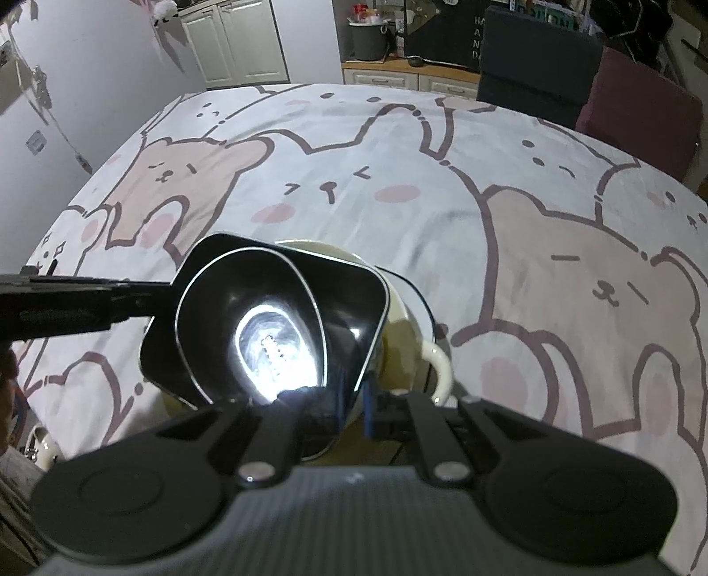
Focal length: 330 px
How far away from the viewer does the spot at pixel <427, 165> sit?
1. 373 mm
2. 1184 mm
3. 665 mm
1

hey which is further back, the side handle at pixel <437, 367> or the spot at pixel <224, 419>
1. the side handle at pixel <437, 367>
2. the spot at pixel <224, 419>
1

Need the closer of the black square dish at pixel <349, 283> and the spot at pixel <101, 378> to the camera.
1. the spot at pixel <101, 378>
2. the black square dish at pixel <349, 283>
2

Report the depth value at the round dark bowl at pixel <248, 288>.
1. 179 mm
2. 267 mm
1

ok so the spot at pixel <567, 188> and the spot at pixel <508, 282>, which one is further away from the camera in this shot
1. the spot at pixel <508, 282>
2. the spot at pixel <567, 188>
2

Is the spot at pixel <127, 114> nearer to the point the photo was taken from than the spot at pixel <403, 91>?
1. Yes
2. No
2

